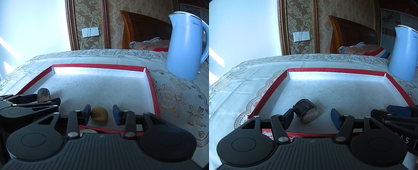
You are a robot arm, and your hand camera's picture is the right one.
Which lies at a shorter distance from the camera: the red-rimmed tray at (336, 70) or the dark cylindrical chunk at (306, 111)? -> In the comparison between the red-rimmed tray at (336, 70) and the dark cylindrical chunk at (306, 111), the closer to the camera is the dark cylindrical chunk.
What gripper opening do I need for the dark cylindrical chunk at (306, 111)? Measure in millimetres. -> The width across the dark cylindrical chunk at (306, 111) works out to 41 mm.
